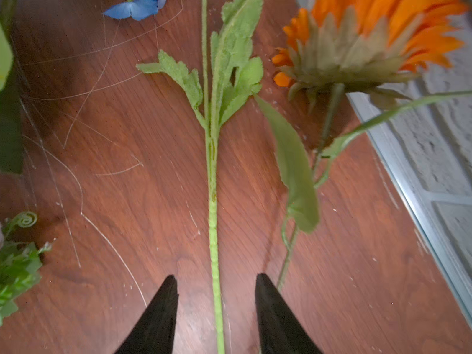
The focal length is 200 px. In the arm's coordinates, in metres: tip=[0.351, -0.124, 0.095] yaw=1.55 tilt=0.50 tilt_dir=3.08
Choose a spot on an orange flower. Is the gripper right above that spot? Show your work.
Orange flower: pixel (374, 45)
Where the gripper would land: (218, 238)
Gap right in the image ≈ 0.085 m
Gap up in the image ≈ 0.119 m
Image right, in the arm's axes = (cos(yaw), sin(yaw)) = (cos(1.55), sin(1.55)) = (0.021, 1.000)
Image up, in the arm's axes = (-sin(yaw), cos(yaw)) = (-1.000, 0.021)
Move = gap right * image right + gap up * image up = 0.085 * (0.021, 1.000) + 0.119 * (-1.000, 0.021) = (-0.117, 0.087) m
New position = tip + move = (0.351, -0.124) + (-0.117, 0.087) = (0.234, -0.037) m
Length of the move = sqrt((-0.117)^2 + 0.087^2) = 0.146 m
Lined up (within 0.02 m)? 0.146 >= 0.02, so no
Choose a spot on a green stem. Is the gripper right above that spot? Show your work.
Green stem: pixel (213, 214)
Where the gripper would land: (218, 238)
Gap right in the image ≈ -0.004 m
Gap up in the image ≈ 0.020 m
Image right, in the arm's axes = (cos(yaw), sin(yaw)) = (cos(1.55), sin(1.55)) = (0.021, 1.000)
Image up, in the arm's axes = (-sin(yaw), cos(yaw)) = (-1.000, 0.021)
Move = gap right * image right + gap up * image up = -0.004 * (0.021, 1.000) + 0.020 * (-1.000, 0.021) = (-0.020, -0.004) m
New position = tip + move = (0.351, -0.124) + (-0.020, -0.004) = (0.331, -0.128) m
Length of the move = sqrt((-0.020)^2 + (-0.004)^2) = 0.02040 m
Lined up (within 0.02 m)? 0.02040 >= 0.02, so no
